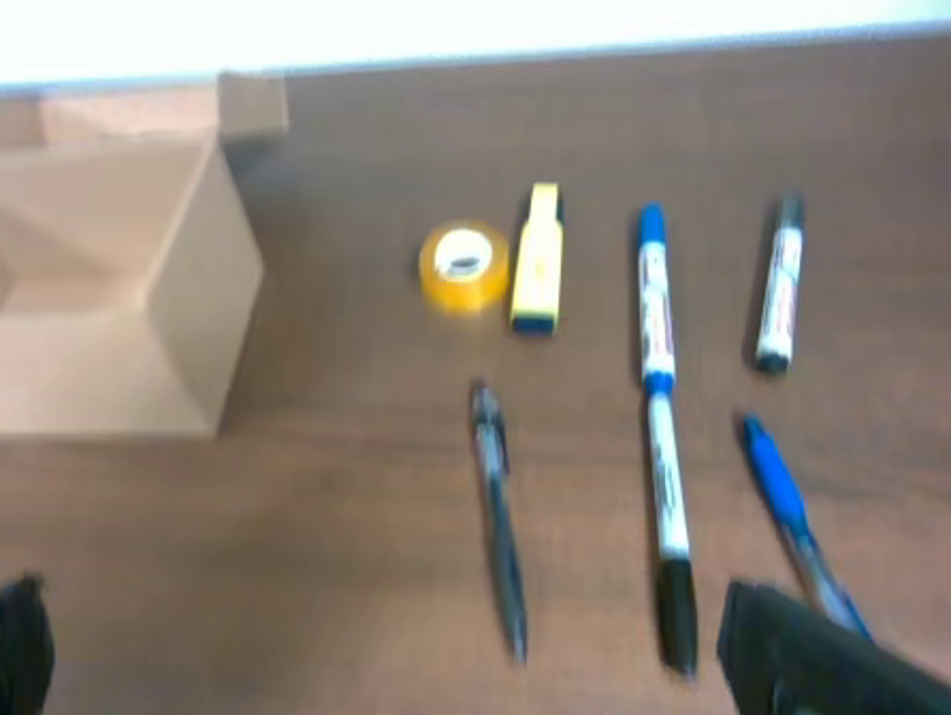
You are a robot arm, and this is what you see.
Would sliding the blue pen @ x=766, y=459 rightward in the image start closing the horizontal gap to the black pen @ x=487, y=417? no
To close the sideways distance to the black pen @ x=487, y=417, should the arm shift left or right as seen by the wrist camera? right
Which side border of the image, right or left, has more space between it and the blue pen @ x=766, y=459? left
